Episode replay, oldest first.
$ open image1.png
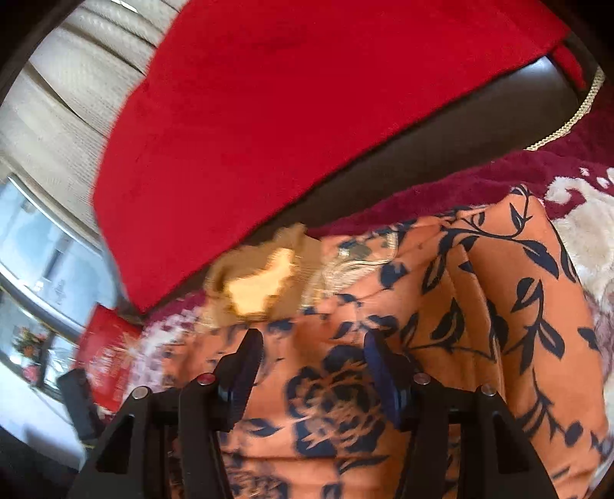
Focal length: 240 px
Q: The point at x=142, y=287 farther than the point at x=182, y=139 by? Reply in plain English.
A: 27.2 cm, approximately.
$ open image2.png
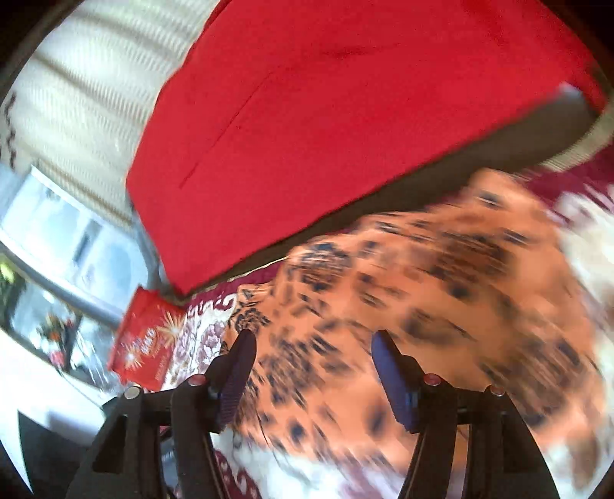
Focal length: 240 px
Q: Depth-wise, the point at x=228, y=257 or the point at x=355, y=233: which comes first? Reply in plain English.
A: The point at x=355, y=233, I think.
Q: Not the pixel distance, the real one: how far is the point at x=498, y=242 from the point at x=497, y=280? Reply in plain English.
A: About 3.6 cm.
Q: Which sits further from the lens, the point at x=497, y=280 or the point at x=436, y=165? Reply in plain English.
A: The point at x=436, y=165, it's more distant.
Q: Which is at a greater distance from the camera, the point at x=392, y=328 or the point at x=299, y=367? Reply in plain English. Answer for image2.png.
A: The point at x=299, y=367 is more distant.
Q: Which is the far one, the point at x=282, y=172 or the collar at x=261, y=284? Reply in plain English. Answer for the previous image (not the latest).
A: The farther one is the point at x=282, y=172.
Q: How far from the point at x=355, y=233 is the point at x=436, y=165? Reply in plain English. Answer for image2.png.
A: ~15.6 cm
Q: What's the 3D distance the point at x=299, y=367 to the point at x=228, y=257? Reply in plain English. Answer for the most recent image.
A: That's roughly 42.2 cm.
